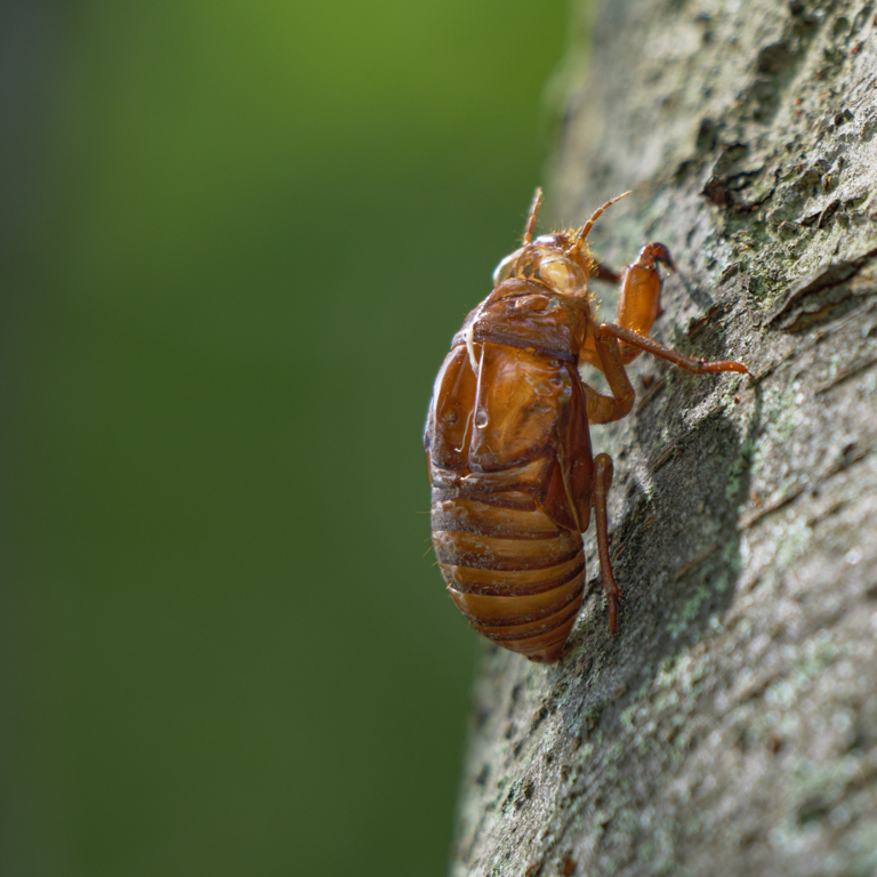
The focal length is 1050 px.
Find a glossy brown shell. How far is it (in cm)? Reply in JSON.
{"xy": [513, 468], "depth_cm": 7.6}
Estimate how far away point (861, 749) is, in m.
0.045
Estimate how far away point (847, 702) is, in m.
0.046
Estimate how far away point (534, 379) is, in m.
0.079
